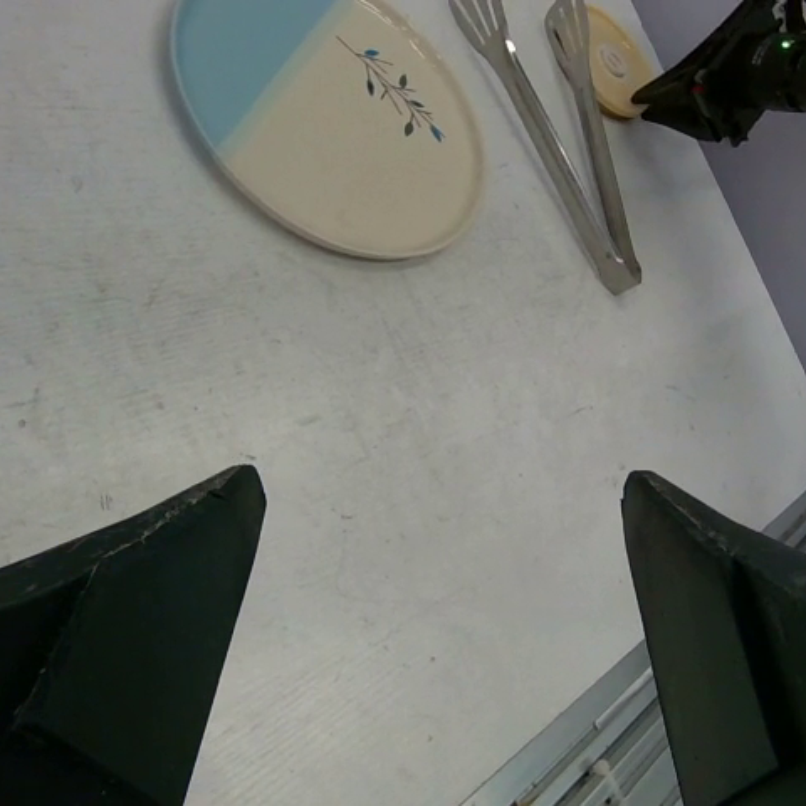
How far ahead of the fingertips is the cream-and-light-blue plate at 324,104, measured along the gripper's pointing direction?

Roughly 31 cm.

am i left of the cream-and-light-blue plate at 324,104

No.

